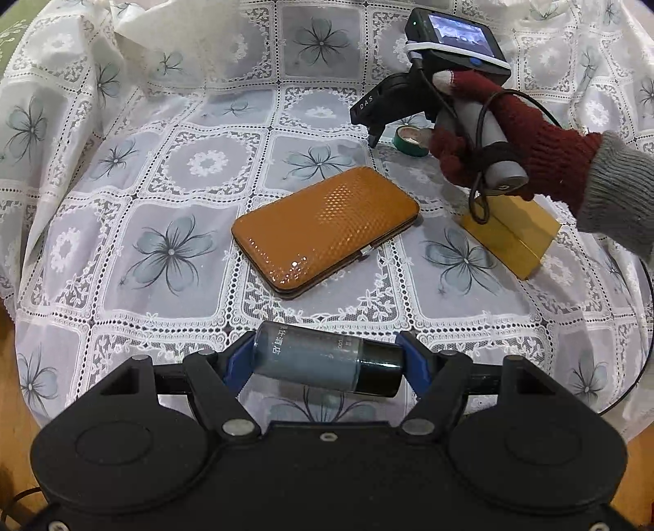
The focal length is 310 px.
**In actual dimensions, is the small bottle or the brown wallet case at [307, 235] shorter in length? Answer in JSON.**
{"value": "small bottle"}

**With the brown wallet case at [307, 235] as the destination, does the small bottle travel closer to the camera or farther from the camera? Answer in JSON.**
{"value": "farther"}

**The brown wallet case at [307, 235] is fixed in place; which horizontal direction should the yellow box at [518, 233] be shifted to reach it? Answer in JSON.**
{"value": "left"}

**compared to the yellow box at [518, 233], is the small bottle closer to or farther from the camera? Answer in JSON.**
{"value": "closer"}

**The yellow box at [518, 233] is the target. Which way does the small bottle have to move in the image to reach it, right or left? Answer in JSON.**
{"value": "right"}

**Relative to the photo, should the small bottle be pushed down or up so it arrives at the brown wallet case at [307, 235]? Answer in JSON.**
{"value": "up"}

